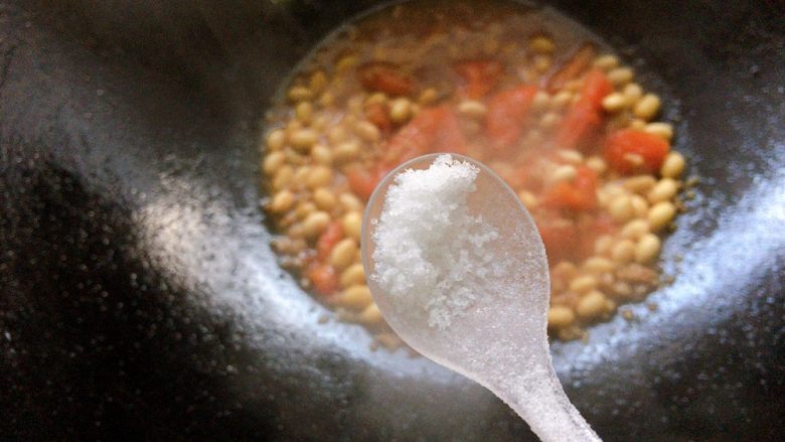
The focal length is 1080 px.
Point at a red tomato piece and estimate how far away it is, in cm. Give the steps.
Pixel: (585, 112)
Endpoints: (567, 147), (604, 74)
Size in pixels = √((604 - 567)² + (147 - 74)²) = 82 px
Real size ≈ 3.2 cm
Distance from the camera = focal length · real size / size in pixels = 1080 · 3.2 / 82 = 42.1 cm
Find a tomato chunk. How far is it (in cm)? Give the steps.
Pixel: (426, 136)
Endpoints: (383, 156), (457, 122)
Size in pixels = √((457 - 383)² + (156 - 122)²) = 81 px
Real size ≈ 3.2 cm
Distance from the camera = focal length · real size / size in pixels = 1080 · 3.2 / 81 = 42.7 cm
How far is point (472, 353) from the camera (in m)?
0.32
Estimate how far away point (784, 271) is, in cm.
37.9
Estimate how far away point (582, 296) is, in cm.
39.4
